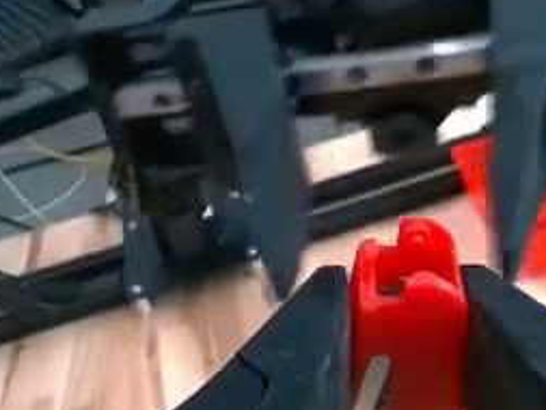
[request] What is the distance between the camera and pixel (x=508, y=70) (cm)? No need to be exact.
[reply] Pixel (x=508, y=70) is at a depth of 16 cm.
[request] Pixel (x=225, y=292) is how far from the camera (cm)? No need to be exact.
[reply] Pixel (x=225, y=292) is at a depth of 64 cm.
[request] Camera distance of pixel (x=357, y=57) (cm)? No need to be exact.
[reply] Pixel (x=357, y=57) is at a depth of 20 cm.
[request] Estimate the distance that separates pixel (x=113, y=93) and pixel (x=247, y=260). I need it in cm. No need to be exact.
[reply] From pixel (x=113, y=93) to pixel (x=247, y=260) it is 45 cm.
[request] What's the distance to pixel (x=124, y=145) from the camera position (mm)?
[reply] Along the camera's viewing axis, pixel (x=124, y=145) is 229 mm out.
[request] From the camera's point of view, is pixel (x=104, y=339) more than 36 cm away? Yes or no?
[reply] Yes
